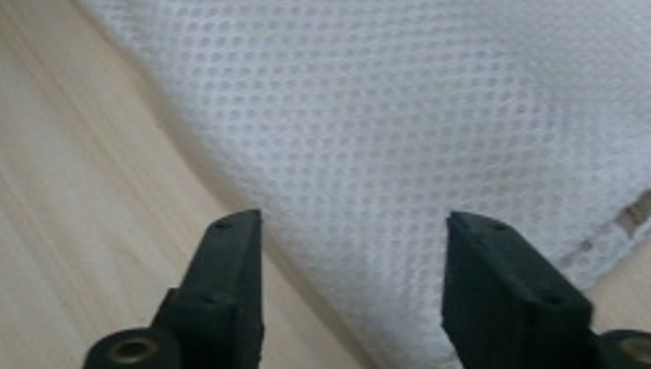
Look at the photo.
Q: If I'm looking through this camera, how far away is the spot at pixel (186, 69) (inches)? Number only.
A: 6.8
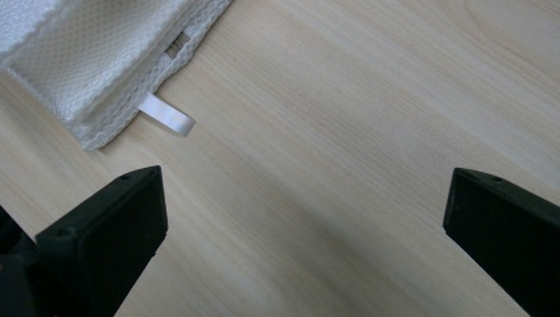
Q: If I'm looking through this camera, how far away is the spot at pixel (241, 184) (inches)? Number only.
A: 6.0
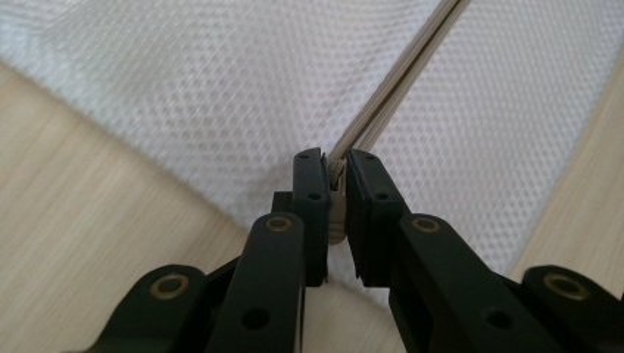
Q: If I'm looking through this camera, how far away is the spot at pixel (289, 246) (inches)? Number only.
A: 2.6
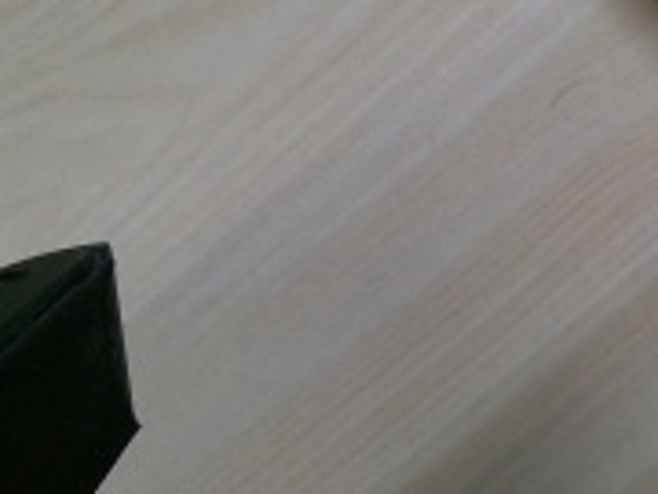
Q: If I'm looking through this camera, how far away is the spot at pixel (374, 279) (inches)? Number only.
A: 6.7
